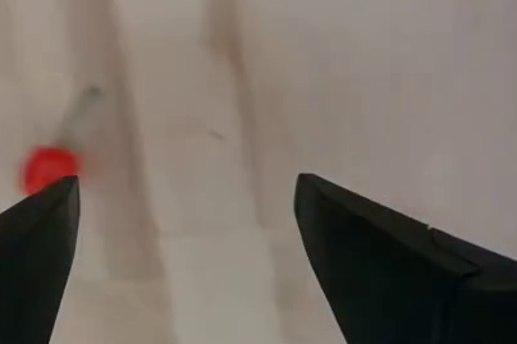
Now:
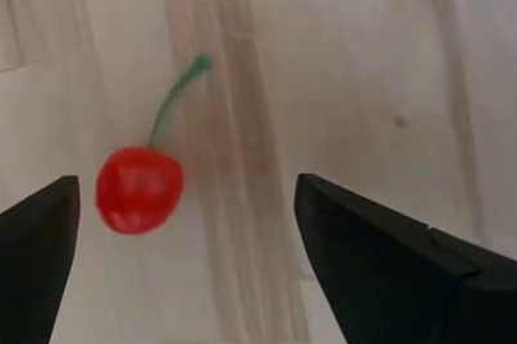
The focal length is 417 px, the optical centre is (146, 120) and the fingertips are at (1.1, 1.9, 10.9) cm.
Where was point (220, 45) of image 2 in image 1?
[108, 81]
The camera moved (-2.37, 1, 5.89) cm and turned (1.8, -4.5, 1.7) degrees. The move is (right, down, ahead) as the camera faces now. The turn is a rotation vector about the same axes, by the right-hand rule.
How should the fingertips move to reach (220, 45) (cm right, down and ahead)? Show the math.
Same point in image 1: (108, 81)
Lens distortion: small
Without the rotation = (108, 81) rotated by (-1.8, 4.5, -1.7) degrees = (140, 95)
Parallax in x = 140 - 220 = -80 px
Pixels from centre = 140 - 146 = -6 px
Depth = (focal length · move right - pixels from centre · move ahead) / parallax = (417 · (-2.37) - (-6) · 5.89) / (-80) = (-988.29 - (-35.34)) / (-80) = -952.95 / (-80) = 11.9 cm
Right of the camera = (x - centre x) · depth / focal length = (220 - 146) · 11.9 / 417 = 2.1 cm
Down from the camera = (y - centre y) · depth / focal length = (45 - 120) · 11.9 / 417 = -2.1 cm
From the fingertips = (right, down, depth) - fingertips = (2.1, -2.1, 11.9) - (1.1, 1.9, 10.9) = (1.0, -4.0, 1.0) cm
Between the fingers? no
